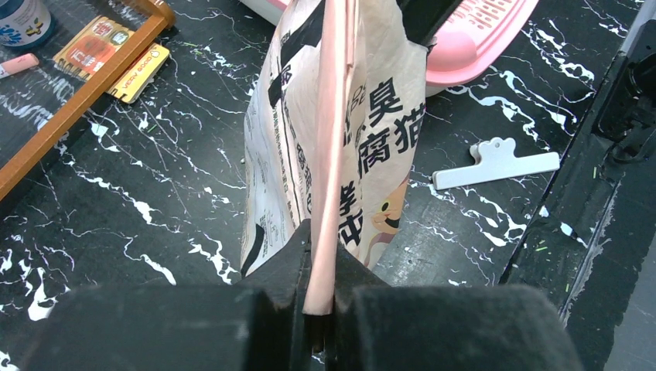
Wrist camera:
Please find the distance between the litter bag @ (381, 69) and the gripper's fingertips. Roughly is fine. Approx. 9 centimetres.
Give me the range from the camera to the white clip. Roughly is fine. Approx. 37 centimetres.
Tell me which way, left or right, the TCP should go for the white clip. Right.
